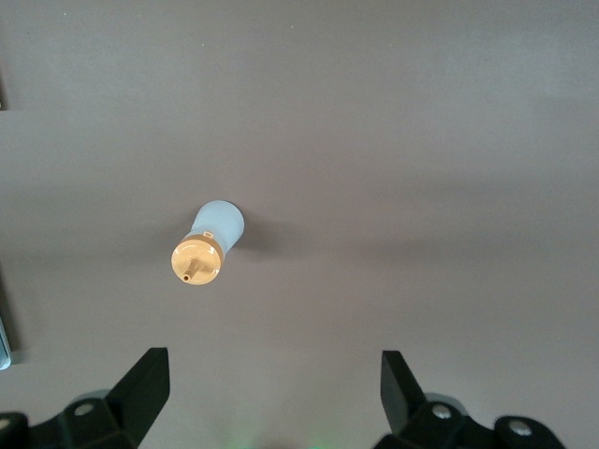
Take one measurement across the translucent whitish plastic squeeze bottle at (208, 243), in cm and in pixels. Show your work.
Real size: about 4.6 cm
Endpoints: (191, 232), (226, 254)
Size in pixels = sqrt((226 - 191)^2 + (254 - 232)^2) = 41 px
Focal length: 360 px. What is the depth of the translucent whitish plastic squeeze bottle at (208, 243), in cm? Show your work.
Depth = focal length * real size / size in pixels = 360 * 4.6 / 41 = 40.4 cm
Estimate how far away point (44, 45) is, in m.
0.468
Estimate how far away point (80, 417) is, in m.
0.101
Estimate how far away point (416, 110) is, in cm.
50.1
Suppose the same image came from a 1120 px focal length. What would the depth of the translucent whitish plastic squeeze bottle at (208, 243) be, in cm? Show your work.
Depth = focal length * real size / size in pixels = 1120 * 4.6 / 41 = 125.7 cm
